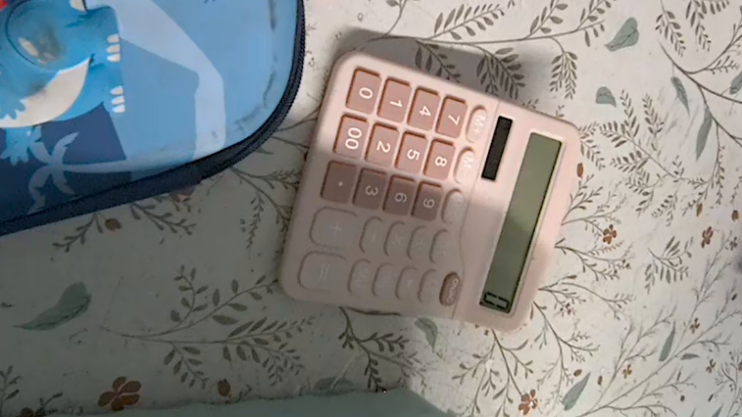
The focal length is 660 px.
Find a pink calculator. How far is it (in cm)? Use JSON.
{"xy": [441, 172], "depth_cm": 34.2}
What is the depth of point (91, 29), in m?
0.221
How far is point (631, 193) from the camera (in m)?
0.477
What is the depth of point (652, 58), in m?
0.454
